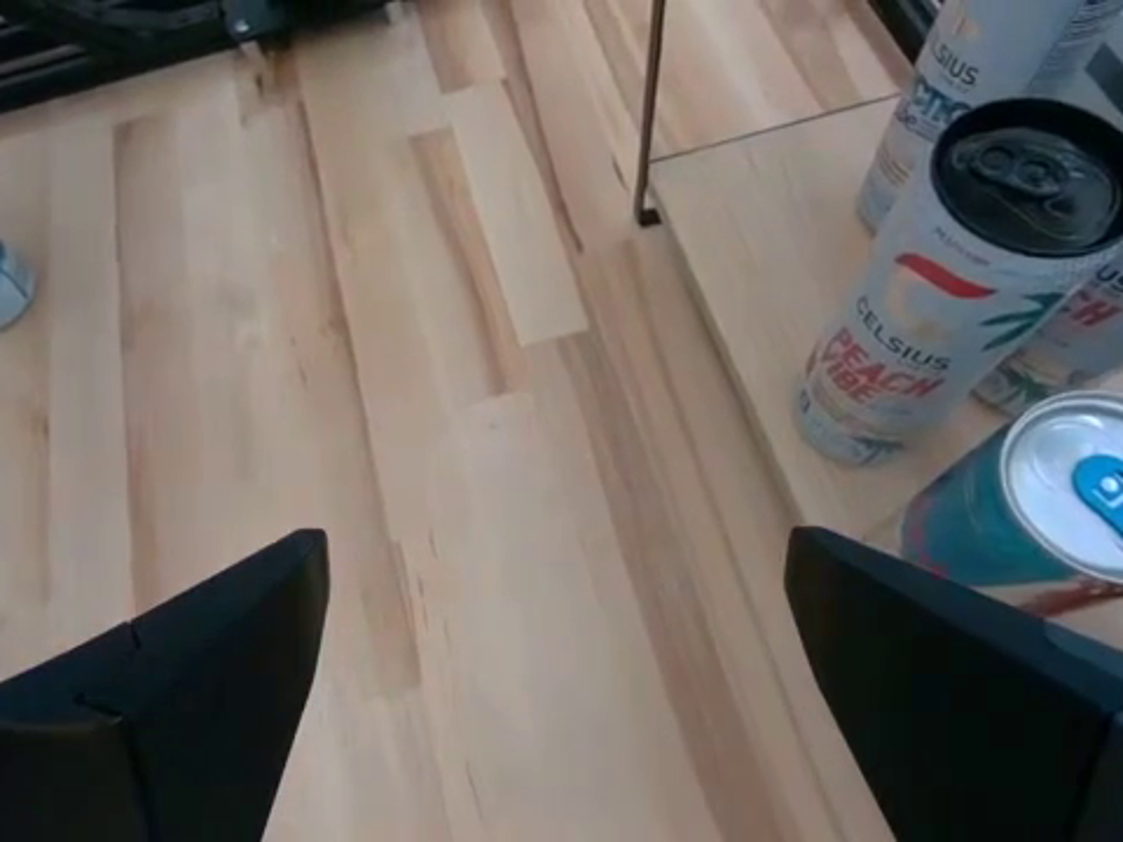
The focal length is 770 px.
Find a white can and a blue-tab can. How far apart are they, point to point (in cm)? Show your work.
White can: pixel (1007, 47), depth ~ 27.5 cm
Blue-tab can: pixel (1079, 513), depth ~ 19.1 cm
Difference across the image ~ 16.4 cm
Depth difference = 27.5 - 19.1 = 8.4 cm
Distance = sqrt(difference across the image**2 + depth difference**2) = sqrt(16.4**2 + 8.4**2) = 18.4 cm
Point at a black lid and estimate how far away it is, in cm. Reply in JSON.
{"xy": [1039, 167], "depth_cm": 20.8}
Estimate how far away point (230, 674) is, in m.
0.08
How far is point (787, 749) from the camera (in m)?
0.34
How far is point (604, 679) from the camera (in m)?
0.36
